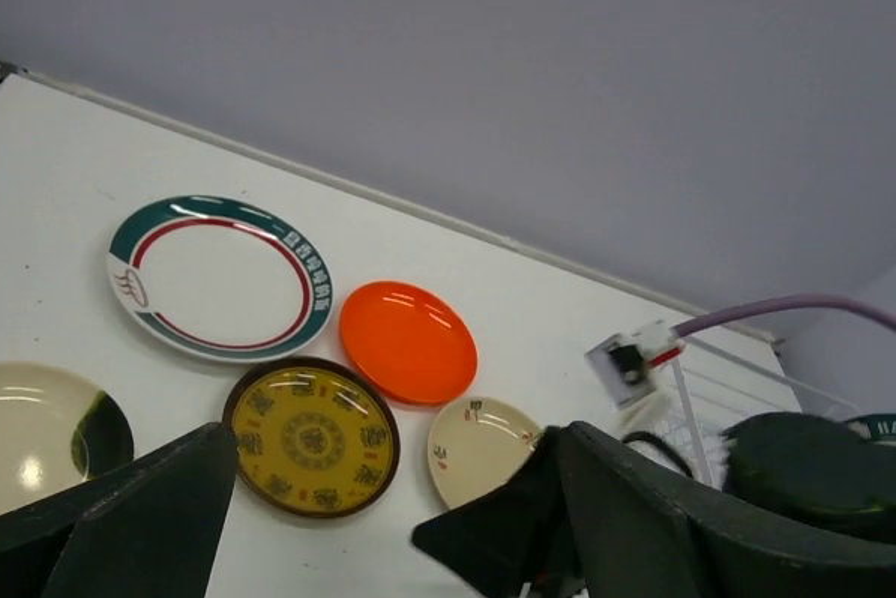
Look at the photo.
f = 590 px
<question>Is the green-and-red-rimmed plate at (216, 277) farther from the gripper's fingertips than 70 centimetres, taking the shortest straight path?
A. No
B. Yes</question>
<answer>A</answer>
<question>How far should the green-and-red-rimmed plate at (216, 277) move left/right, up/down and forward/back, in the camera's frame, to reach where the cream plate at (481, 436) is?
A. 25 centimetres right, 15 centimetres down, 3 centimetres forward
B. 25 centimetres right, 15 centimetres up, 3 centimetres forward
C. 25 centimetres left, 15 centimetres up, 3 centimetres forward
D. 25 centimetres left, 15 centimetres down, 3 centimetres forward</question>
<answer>A</answer>
